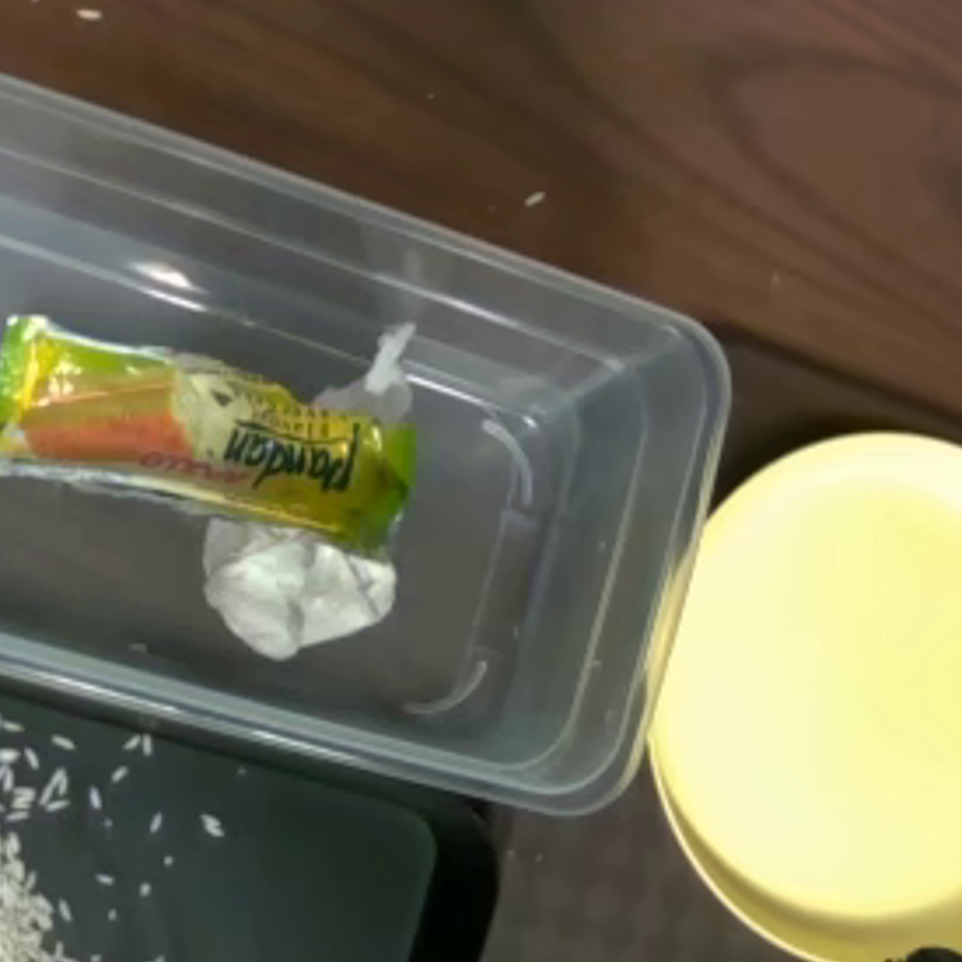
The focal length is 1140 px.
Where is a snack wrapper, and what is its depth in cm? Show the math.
Pixel: (106, 418)
Edges: (181, 501), (209, 360)
Size in pixels = √((209 - 181)² + (501 - 360)²) = 144 px
Real size ≈ 4.5 cm
Depth = focal length × real size / size in pixels = 1140 × 4.5 / 144 = 35.6 cm
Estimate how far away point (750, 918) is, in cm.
38.7
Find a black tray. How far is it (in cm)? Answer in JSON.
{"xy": [309, 925], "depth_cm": 37.5}
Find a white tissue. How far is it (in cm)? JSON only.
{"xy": [302, 592], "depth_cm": 34.3}
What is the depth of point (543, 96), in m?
0.40
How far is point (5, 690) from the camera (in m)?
0.36
